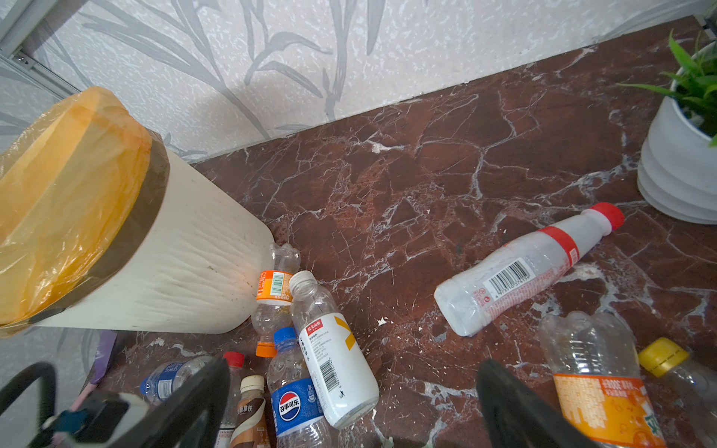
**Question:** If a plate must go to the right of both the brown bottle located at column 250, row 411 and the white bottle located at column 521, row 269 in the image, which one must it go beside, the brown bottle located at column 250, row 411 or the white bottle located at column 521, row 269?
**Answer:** the white bottle

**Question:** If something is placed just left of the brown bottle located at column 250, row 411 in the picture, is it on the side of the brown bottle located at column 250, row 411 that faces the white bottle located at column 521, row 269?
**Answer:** no

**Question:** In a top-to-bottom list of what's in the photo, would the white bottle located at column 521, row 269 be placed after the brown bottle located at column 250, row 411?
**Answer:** no

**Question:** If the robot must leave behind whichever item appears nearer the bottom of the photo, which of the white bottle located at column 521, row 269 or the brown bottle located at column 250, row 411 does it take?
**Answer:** the white bottle

